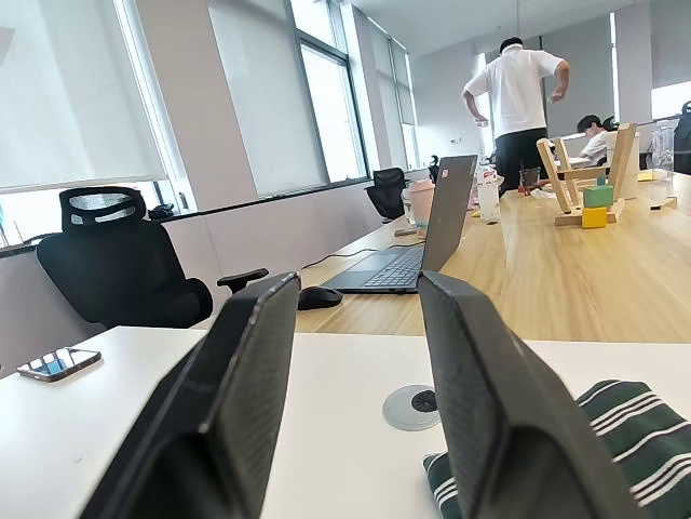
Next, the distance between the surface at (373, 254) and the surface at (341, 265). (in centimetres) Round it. 10 cm
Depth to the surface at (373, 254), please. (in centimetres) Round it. 93 cm
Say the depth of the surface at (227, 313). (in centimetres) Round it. 7 cm
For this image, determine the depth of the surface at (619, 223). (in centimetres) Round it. 76 cm
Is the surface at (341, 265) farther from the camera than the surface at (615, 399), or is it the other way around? the surface at (341, 265)
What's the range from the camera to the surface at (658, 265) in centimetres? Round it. 49 cm
